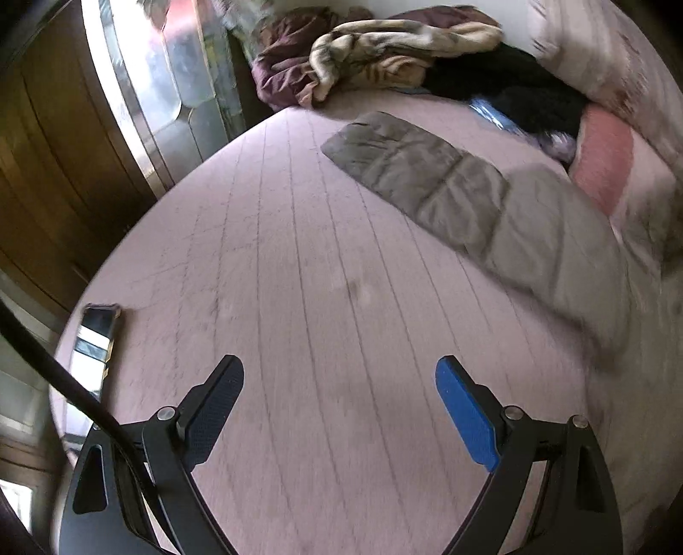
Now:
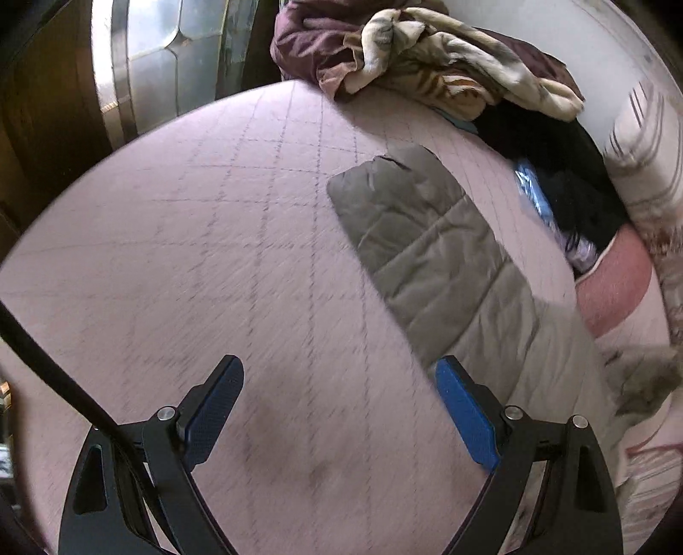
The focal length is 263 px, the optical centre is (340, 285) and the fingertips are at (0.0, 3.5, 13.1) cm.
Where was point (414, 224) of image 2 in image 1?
[377, 148]
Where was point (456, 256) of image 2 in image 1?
[416, 157]
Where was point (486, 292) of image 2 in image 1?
[449, 171]
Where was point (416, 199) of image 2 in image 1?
[376, 136]
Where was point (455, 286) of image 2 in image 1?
[417, 170]
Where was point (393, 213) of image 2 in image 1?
[362, 146]
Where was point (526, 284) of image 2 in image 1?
[490, 165]
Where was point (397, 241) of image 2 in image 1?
[369, 158]
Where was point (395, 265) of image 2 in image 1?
[372, 169]
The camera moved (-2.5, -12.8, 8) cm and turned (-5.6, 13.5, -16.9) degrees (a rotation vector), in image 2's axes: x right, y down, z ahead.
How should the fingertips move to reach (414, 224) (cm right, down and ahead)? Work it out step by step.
Same point in image 1: (377, 148)
Lens distortion: too large to triangulate
Estimated depth ≈ 18.1 cm
Right of the camera ≈ 5.3 cm
Down from the camera ≈ -4.4 cm
From the fingertips = (right, down, depth) - fingertips = (5.3, -4.4, 18.1) - (0.0, 3.5, 13.1) = (5.3, -7.9, 5.0) cm
Between the fingers? no
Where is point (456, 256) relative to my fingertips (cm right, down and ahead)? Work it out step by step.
Same point in image 1: (416, 157)
Lens distortion: too large to triangulate
Estimated depth ≈ 18.8 cm
Right of the camera ≈ 9.0 cm
Down from the camera ≈ -2.2 cm
From the fingertips = (right, down, depth) - fingertips = (9.0, -2.2, 18.8) - (0.0, 3.5, 13.1) = (9.0, -5.7, 5.7) cm
Between the fingers? no
